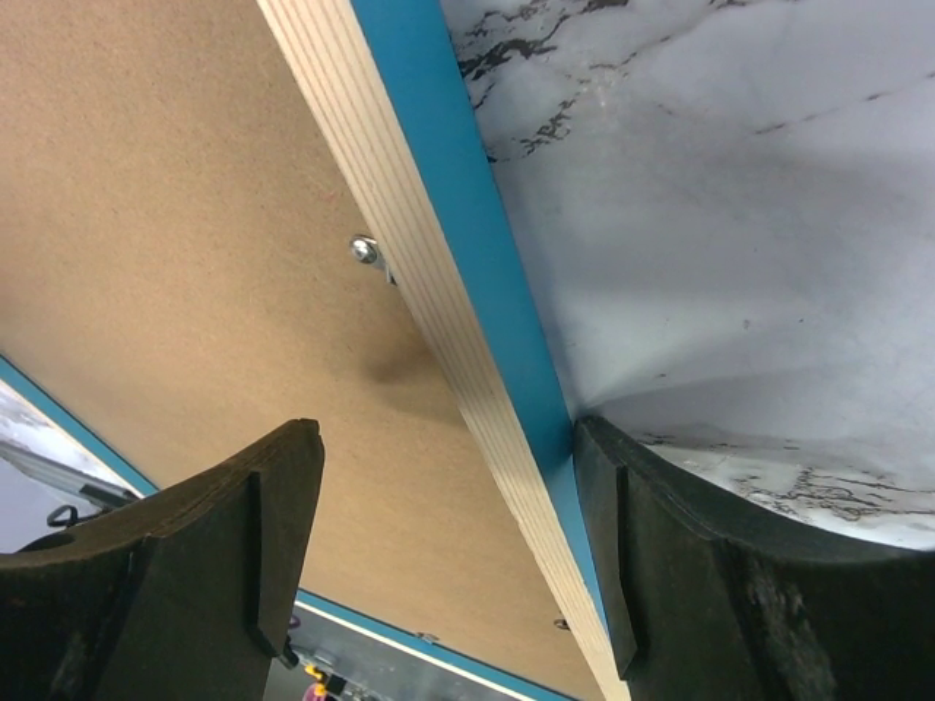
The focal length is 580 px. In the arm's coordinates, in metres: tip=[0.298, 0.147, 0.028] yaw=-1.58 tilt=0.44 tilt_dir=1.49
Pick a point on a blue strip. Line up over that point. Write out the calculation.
Blue strip: at (403, 29)
Going straight down, the gripper lands at: (460, 407)
Offset right in the image ≈ -0.006 m
Offset up in the image ≈ 0.093 m
Image right, in the arm's axes = (cos(yaw), sin(yaw)) = (cos(-1.58), sin(-1.58)) = (-0.009, -1.000)
Image up, in the arm's axes = (-sin(yaw), cos(yaw)) = (1.000, -0.009)
Move = offset right * image right + offset up * image up = -0.006 * (-0.009, -1.000) + 0.093 * (1.000, -0.009) = (0.093, 0.005) m
Goal = tip + move = (0.298, 0.147) + (0.093, 0.005) = (0.391, 0.152) m
Length of the move = sqrt(0.093^2 + 0.005^2) = 0.093 m
Lined up before moving (within 0.02 m)? 0.093 >= 0.02, so no
